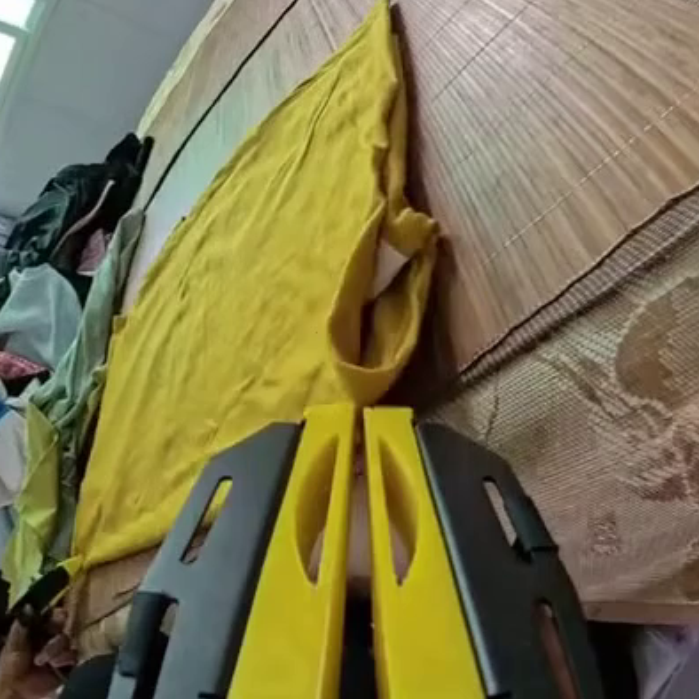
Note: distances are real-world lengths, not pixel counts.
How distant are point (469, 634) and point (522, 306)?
161mm

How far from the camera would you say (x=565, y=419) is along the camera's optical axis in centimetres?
17.8

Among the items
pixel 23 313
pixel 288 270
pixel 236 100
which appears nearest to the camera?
pixel 288 270

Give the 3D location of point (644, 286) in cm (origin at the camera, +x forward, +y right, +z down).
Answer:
(16.4, 10.8, -2.6)

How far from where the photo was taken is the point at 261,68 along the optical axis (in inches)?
28.18

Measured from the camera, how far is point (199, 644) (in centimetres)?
6.1

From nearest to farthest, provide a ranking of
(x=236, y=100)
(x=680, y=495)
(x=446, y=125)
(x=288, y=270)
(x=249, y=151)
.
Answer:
(x=680, y=495) < (x=446, y=125) < (x=288, y=270) < (x=249, y=151) < (x=236, y=100)

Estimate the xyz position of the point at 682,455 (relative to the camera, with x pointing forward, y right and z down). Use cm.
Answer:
(15.8, 12.5, 3.5)

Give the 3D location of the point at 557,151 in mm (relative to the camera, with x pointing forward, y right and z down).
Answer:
(212, 95, -94)

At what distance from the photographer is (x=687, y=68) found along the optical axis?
0.538 ft

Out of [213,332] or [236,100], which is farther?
[236,100]

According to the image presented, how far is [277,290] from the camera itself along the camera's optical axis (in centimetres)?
37.5

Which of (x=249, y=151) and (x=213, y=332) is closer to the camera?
(x=213, y=332)

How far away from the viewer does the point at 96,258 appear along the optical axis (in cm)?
114.0

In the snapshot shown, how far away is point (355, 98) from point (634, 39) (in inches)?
9.24

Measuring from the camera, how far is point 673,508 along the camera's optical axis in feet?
0.556

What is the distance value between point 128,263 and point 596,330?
96.9 cm

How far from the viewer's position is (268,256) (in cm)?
41.1

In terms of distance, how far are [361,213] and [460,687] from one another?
283 mm

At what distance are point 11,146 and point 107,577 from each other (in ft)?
9.357

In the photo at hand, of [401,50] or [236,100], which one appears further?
[236,100]

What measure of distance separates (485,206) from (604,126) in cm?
7.0

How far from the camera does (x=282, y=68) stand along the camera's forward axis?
24.69 inches
